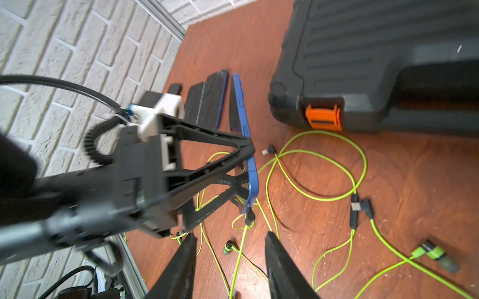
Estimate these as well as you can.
Distance from the claw tips to the case at x=363, y=65 is estimated at 19.1 centimeters.
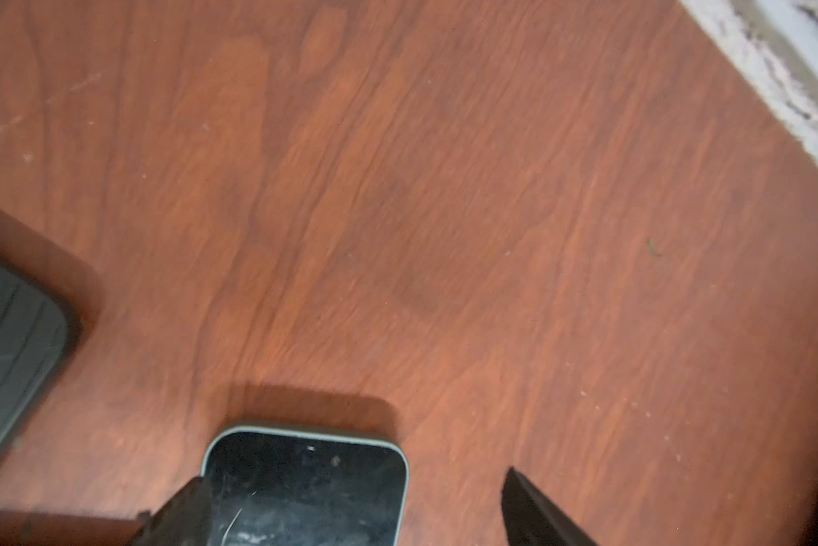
Distance from the claw tips to the pale-edged phone at x=305, y=504 is estimated at 4.0 centimeters.
